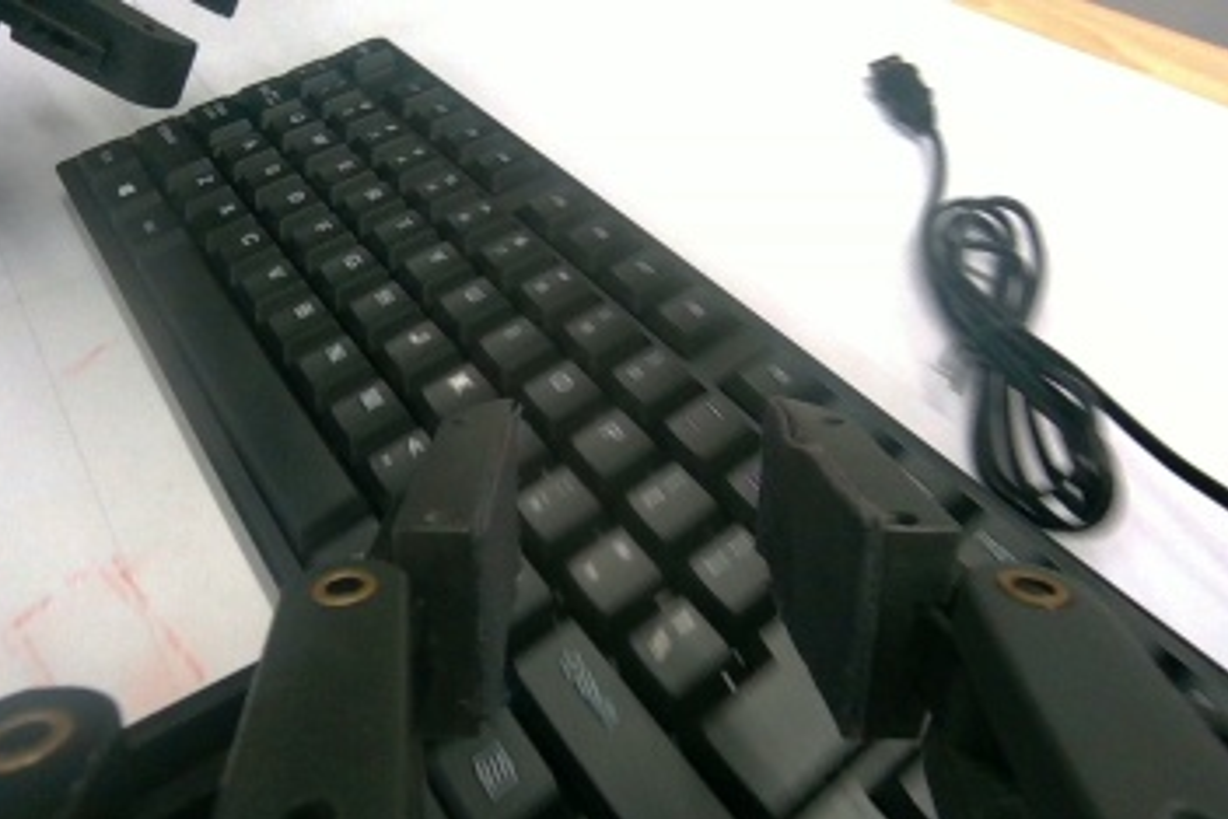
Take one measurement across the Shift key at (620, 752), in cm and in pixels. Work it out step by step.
True span ≈ 1.5 cm
Endpoints: (584, 782), (655, 725)
Span in the image = √((655 - 584)² + (782 - 725)²) = 91 px
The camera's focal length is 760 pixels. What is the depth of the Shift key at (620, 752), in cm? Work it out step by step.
Distance = focal length × true span / span in the image = 760 × 1.5 / 91 = 12.5 cm
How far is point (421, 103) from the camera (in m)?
0.26
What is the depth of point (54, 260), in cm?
24.3
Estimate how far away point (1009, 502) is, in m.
0.17
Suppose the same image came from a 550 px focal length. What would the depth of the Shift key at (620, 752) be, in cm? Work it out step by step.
Distance = focal length × true span / span in the image = 550 × 1.5 / 91 = 9.1 cm
